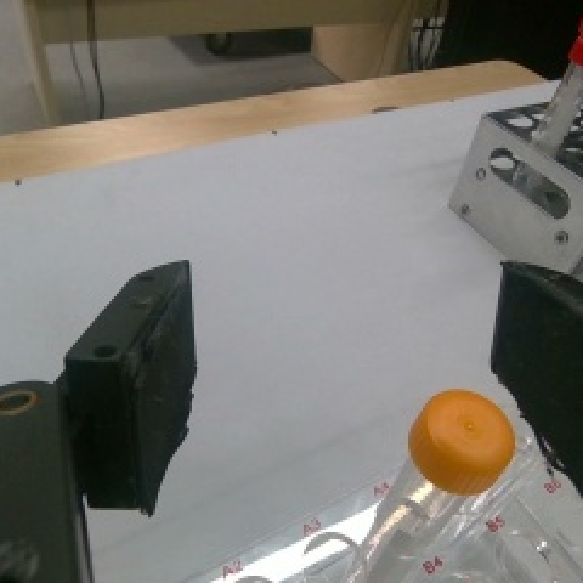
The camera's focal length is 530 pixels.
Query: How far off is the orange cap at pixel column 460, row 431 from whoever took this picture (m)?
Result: 0.114m
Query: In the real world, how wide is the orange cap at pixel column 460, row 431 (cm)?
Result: 2.0cm
